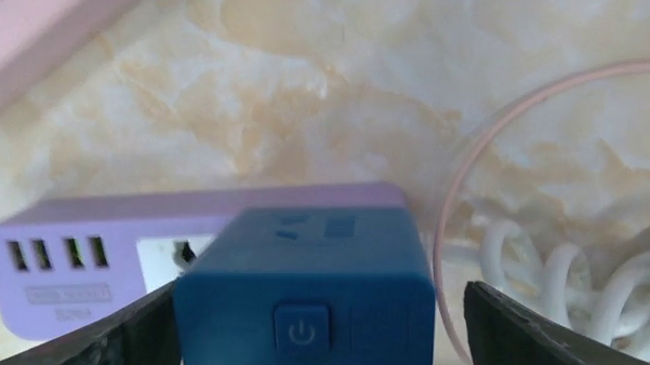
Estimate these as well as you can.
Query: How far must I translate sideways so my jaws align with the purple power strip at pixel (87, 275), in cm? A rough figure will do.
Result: Estimate: 9 centimeters left.
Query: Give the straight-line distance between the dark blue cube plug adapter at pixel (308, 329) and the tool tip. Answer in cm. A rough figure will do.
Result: About 5 centimeters from the dark blue cube plug adapter at pixel (308, 329).
